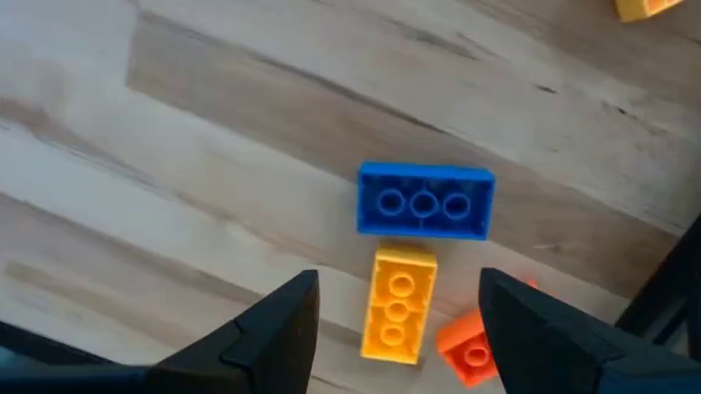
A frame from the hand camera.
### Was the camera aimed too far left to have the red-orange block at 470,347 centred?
Yes.

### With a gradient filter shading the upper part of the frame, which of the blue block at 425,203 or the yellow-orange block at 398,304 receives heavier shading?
The blue block.

